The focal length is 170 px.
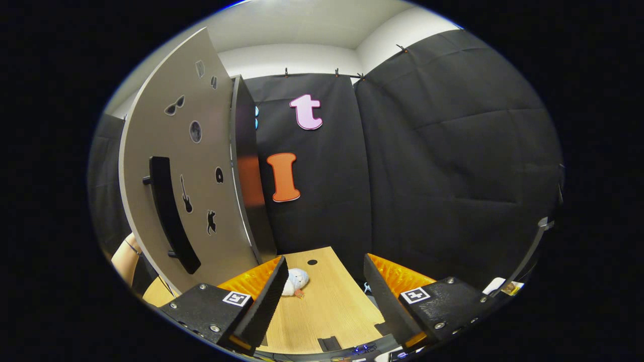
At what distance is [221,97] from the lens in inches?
9.84

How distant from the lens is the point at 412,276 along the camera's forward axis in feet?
0.268

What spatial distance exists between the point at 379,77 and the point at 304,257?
1091 millimetres

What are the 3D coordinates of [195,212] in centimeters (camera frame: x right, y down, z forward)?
(-17.7, 4.4, 16.9)

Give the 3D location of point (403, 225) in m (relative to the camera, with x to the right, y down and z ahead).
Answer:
(0.381, 0.219, 0.679)

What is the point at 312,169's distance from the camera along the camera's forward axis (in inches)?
29.91

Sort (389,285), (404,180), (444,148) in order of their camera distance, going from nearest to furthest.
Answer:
(389,285), (444,148), (404,180)

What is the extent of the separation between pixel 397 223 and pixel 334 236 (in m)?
0.338

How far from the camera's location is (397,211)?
702 mm

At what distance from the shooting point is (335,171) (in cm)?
78.4

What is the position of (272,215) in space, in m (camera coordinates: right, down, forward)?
(-0.246, 0.171, 0.743)

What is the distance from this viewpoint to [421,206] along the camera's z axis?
57.8 centimetres

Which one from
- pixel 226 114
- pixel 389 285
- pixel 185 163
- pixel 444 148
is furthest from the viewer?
pixel 444 148

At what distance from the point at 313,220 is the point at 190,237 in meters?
0.670

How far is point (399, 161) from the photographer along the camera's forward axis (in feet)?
2.127

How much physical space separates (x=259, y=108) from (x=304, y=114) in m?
0.227

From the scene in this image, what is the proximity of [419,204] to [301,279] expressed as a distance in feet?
1.871

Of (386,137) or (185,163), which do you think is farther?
(386,137)

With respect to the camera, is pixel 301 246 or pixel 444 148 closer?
pixel 444 148

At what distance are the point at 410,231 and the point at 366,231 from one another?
0.278 metres

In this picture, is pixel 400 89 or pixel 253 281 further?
pixel 400 89

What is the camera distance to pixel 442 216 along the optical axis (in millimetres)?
492

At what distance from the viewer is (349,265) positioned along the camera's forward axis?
0.867 m
